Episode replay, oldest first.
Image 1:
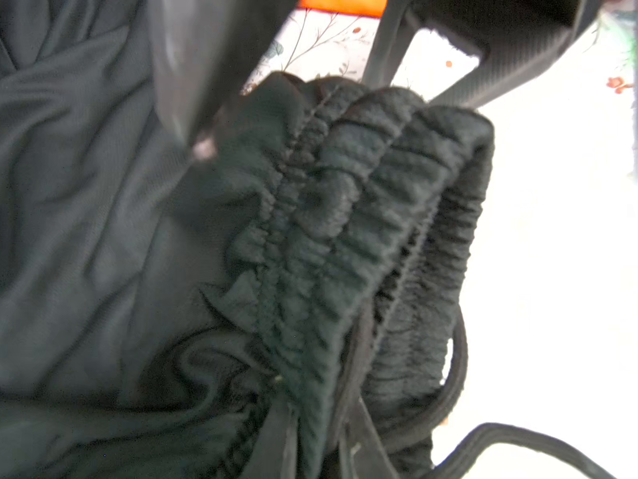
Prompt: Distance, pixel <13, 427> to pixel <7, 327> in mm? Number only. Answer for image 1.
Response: 44

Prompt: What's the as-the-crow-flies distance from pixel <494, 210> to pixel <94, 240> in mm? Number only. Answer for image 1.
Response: 229

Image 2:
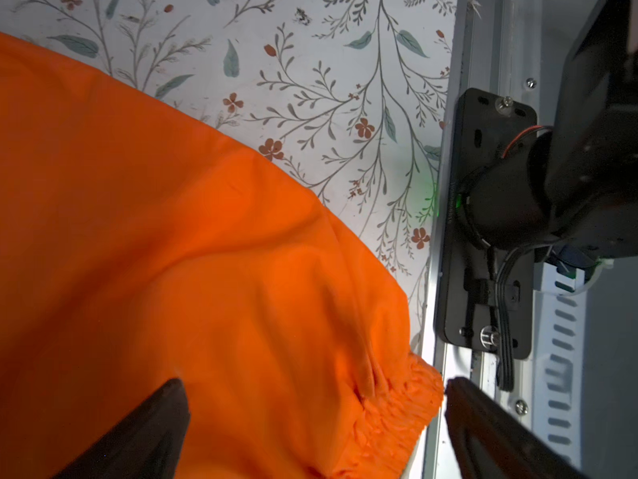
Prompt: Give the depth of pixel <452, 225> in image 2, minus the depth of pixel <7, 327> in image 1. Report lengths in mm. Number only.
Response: 78

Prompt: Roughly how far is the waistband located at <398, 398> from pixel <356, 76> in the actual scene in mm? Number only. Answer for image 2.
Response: 223

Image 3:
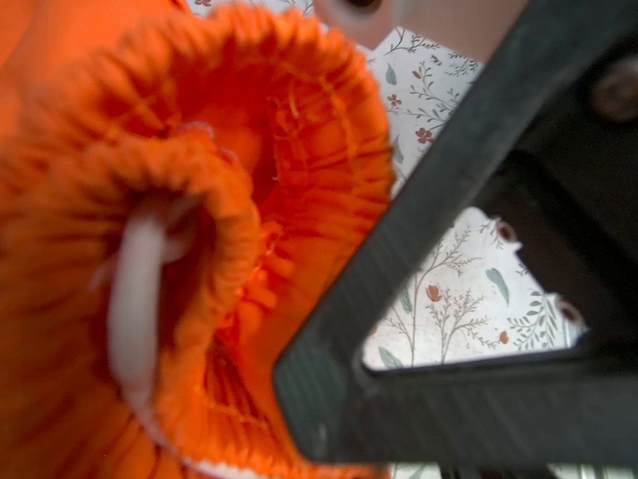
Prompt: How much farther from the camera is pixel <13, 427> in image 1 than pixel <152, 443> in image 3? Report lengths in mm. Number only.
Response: 49

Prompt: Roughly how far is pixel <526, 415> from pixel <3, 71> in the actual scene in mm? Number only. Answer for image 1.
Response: 387

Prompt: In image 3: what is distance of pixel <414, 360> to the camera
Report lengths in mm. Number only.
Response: 171

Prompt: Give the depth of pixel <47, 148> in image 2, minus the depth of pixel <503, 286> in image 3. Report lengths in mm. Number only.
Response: -39

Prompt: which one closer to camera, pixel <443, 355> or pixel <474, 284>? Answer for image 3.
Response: pixel <443, 355>

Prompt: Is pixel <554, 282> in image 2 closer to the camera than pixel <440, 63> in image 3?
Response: yep

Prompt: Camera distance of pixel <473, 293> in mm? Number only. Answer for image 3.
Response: 200

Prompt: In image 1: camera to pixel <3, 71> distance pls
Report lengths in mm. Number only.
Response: 195

